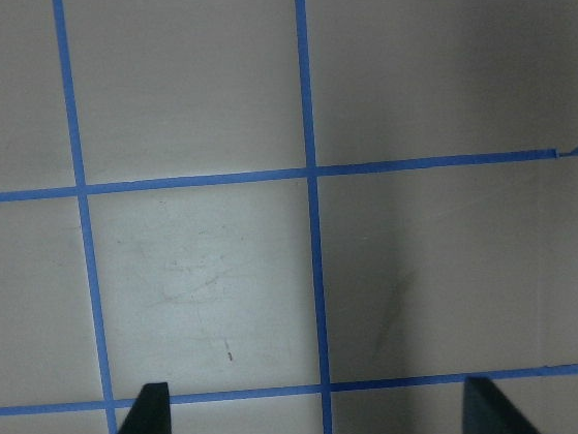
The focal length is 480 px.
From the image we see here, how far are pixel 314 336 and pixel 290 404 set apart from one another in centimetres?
8.4

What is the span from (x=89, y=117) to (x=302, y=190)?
229mm

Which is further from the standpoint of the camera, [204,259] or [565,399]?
[565,399]

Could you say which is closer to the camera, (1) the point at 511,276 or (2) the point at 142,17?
(2) the point at 142,17

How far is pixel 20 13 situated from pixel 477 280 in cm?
54.0

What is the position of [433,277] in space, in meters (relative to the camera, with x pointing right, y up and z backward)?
(0.155, -0.065, -0.518)

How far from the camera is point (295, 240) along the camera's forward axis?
0.506 meters

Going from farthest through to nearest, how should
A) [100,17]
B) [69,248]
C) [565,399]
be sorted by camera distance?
[565,399] > [69,248] > [100,17]

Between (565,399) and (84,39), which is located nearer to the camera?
(84,39)

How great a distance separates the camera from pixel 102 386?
52.1 cm

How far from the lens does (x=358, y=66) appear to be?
1.586 feet

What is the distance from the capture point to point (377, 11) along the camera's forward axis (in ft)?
1.563

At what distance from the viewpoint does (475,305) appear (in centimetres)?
52.4

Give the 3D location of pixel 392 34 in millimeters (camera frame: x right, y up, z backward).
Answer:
(102, 181, -480)

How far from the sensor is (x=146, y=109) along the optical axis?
481 millimetres

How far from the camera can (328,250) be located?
50.9cm

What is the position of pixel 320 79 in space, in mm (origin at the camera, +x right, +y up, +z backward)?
(31, 139, -483)

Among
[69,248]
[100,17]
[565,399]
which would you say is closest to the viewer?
[100,17]

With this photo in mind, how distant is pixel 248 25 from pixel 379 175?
0.655ft

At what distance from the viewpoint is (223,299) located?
512mm

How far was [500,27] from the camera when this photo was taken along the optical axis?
48.3 cm

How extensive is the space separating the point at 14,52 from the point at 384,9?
1.206 ft

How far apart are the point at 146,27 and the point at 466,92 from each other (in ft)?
1.072
